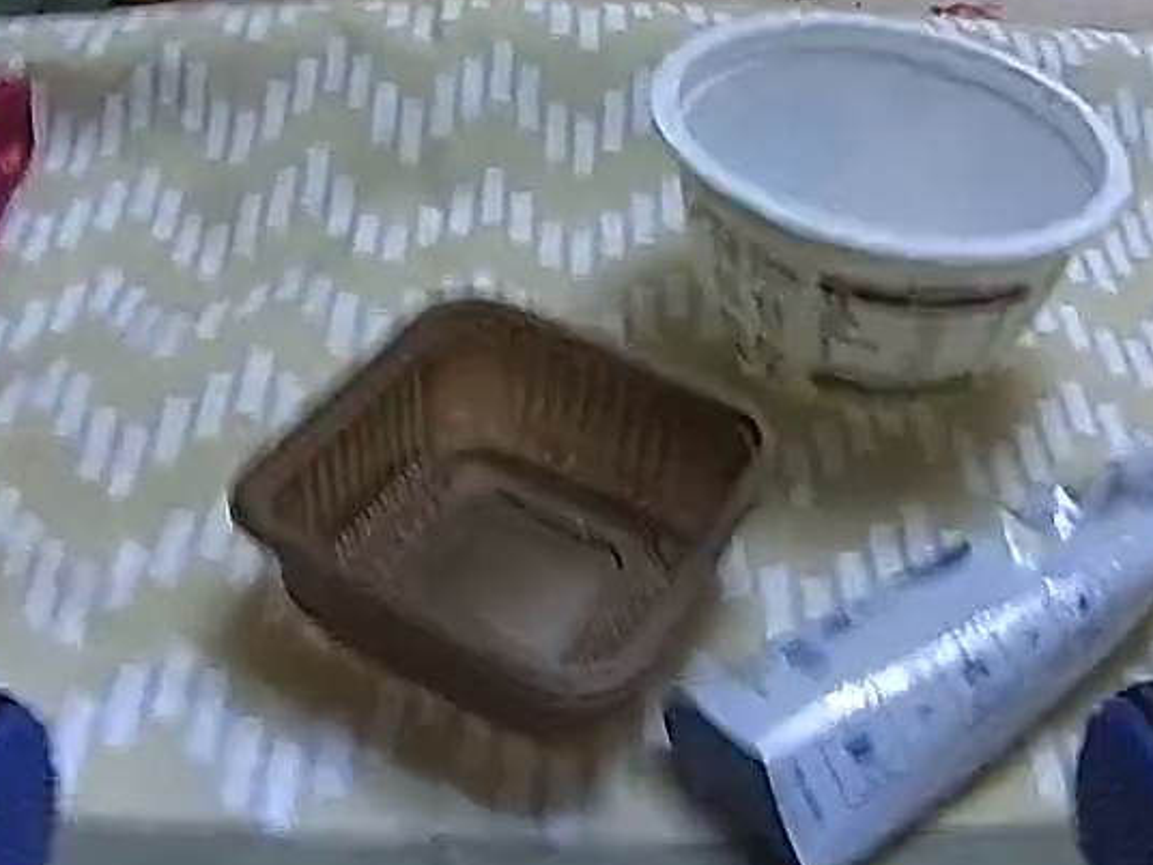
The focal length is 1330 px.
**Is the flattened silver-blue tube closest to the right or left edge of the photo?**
Right

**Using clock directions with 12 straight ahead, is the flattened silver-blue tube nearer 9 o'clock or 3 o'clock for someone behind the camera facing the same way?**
3 o'clock

